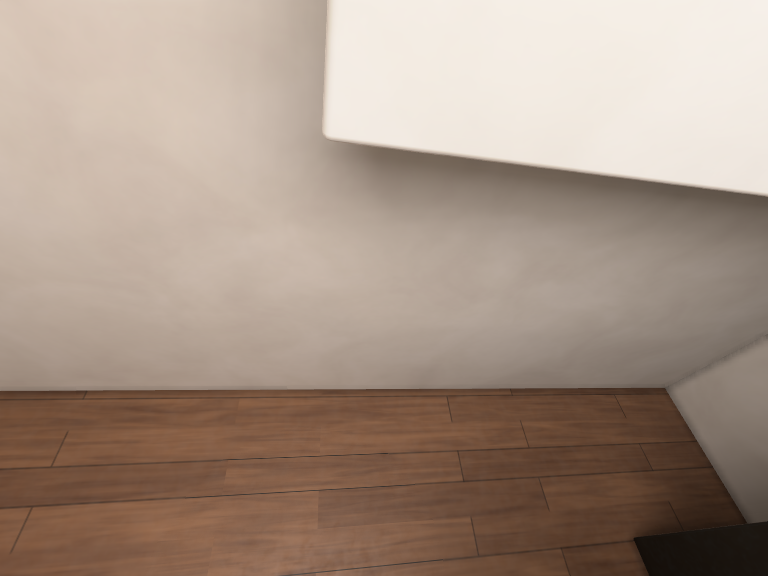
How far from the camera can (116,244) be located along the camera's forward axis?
894mm

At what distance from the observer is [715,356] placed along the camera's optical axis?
1.765 m

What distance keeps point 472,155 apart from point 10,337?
1585mm

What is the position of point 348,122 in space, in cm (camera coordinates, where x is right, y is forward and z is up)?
(-3.6, 35.0, 16.6)

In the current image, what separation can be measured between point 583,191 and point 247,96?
31.51 inches

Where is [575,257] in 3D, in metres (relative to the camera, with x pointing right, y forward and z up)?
(0.592, 1.079, 0.094)

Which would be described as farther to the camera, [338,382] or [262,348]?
[338,382]

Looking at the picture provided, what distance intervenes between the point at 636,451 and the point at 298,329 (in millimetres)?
1809

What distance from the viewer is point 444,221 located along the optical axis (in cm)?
92.2

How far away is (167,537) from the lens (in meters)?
1.248

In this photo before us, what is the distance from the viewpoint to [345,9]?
0.279m

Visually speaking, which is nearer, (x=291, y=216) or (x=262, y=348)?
(x=291, y=216)

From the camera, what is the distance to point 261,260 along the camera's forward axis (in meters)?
0.980

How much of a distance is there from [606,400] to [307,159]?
2044 millimetres

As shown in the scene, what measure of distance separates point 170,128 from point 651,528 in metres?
2.296

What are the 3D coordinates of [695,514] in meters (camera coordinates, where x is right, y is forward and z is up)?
(1.455, 1.630, -1.058)

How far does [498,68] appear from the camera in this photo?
1.057ft

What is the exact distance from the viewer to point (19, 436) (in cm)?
135.9

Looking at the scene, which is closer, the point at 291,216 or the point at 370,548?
the point at 291,216

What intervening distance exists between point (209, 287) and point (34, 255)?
41.3cm

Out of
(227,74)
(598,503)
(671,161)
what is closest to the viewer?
(671,161)

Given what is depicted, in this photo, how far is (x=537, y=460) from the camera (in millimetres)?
1658

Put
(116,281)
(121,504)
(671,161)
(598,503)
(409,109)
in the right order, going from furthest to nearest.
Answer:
(598,503) > (121,504) > (116,281) > (671,161) > (409,109)
